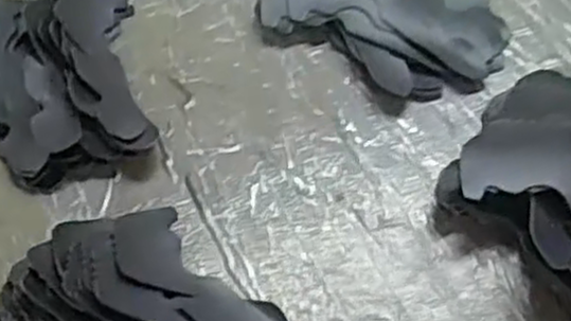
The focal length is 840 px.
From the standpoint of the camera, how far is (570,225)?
0.455 metres

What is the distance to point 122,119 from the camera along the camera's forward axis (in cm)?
52.0

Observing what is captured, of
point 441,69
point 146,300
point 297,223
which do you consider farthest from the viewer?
point 441,69

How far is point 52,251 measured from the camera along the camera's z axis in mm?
463

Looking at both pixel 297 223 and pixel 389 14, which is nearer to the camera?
pixel 297 223

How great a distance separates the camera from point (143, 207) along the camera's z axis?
502 millimetres

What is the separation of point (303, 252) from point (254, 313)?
0.051 metres

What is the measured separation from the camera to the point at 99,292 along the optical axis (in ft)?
1.457

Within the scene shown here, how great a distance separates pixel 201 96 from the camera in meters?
0.554

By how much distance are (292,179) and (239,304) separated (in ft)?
0.306

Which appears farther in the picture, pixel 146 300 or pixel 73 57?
pixel 73 57

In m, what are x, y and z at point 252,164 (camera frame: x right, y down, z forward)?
(-0.020, 0.003, 0.520)

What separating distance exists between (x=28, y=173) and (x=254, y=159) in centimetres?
13.6

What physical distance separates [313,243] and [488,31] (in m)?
0.197

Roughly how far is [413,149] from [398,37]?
8.6 centimetres

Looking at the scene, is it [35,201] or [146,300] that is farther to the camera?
[35,201]

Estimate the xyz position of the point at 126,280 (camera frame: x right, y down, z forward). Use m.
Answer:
(-0.085, 0.064, 0.454)

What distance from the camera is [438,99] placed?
54.9 cm

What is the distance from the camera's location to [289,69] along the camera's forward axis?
0.562 meters

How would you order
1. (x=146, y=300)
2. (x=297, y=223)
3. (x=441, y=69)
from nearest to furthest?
(x=146, y=300), (x=297, y=223), (x=441, y=69)

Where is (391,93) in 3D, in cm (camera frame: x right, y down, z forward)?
(6.9, -4.3, 54.1)

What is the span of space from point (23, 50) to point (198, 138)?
12.8 centimetres

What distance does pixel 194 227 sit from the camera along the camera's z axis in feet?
1.618
